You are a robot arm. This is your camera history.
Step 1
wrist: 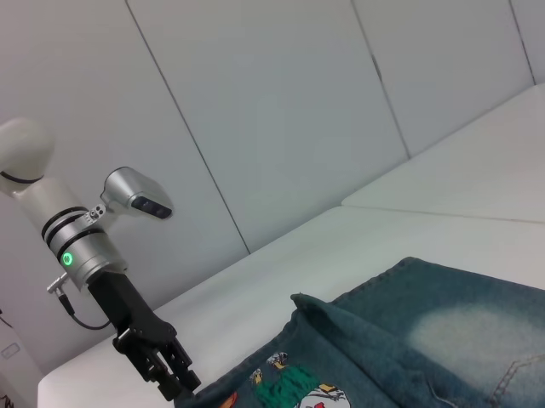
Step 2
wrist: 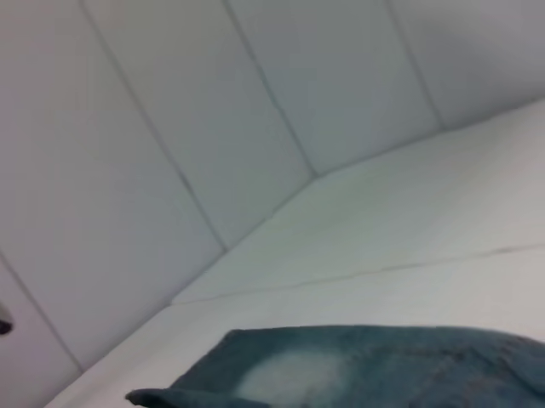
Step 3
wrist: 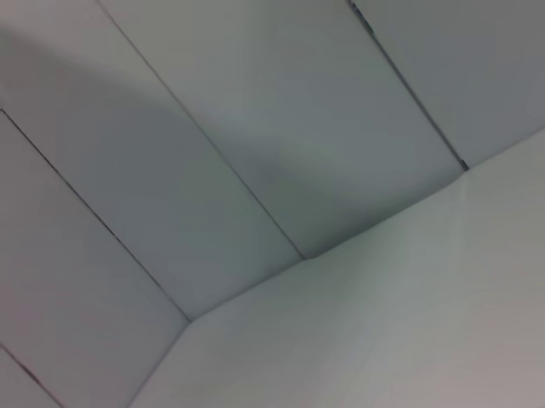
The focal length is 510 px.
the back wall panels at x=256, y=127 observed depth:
102.7 centimetres
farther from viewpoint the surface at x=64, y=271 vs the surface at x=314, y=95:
the surface at x=64, y=271
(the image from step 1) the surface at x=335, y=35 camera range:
97.9 centimetres
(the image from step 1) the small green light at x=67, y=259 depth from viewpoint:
55.5 centimetres
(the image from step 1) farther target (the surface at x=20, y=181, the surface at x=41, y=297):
the surface at x=41, y=297
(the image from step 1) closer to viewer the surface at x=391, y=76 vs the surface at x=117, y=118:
the surface at x=117, y=118
